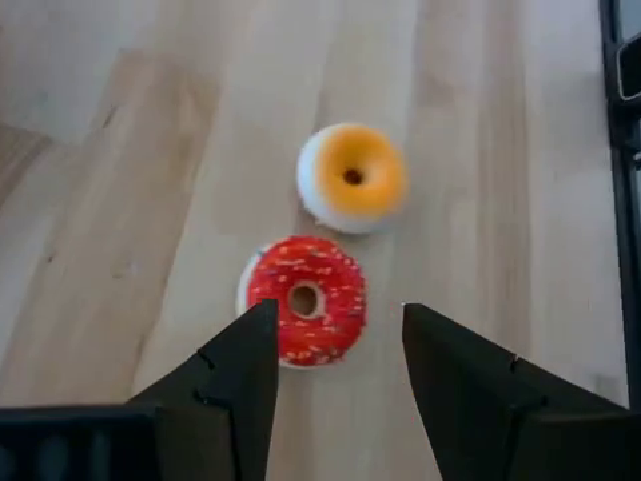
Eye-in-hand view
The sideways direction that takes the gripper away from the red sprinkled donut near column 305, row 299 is right.
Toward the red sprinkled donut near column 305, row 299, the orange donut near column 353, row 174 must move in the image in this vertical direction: down.
